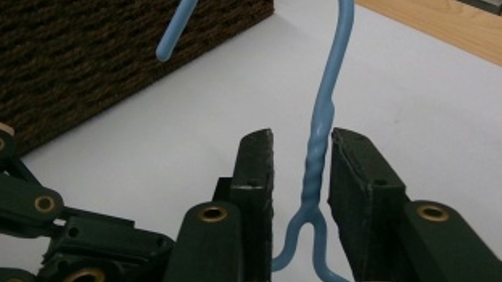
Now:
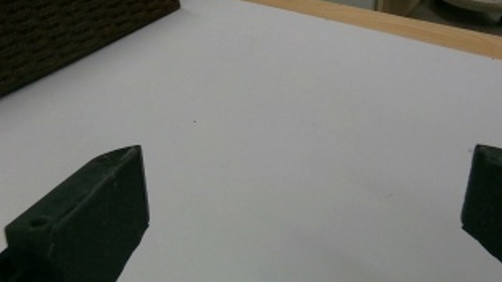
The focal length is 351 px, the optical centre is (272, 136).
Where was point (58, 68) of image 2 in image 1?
[85, 120]
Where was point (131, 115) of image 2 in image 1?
hidden
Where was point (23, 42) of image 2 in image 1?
[25, 94]
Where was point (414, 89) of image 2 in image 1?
out of view
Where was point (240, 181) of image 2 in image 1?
out of view
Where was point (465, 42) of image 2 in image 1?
out of view
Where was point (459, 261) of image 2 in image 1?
out of view
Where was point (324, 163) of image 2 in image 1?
out of view
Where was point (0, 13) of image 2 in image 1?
out of view
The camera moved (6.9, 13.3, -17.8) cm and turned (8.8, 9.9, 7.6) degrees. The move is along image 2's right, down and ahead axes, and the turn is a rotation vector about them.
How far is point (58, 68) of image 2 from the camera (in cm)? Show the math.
Match in image 1: (85, 120)
Lens distortion: small
Without the rotation = (85, 120) rotated by (-8.8, -9.9, -7.6) degrees = (-1, 208)
Disparity in y = 208 - 68 = 140 px
Pixels from centre = 208 - 136 = 72 px
Depth = (focal length × move down - pixels from centre × move ahead) / disparity = (351 × 13.3 - 72 × (-17.8)) / 140 = (4668.3 - (-1281.6)) / 140 = 5949.9 / 140 = 42.5 cm
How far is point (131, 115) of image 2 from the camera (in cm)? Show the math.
Match in image 1: hidden, so can't triangulate
Depth ≈ 34.3 cm
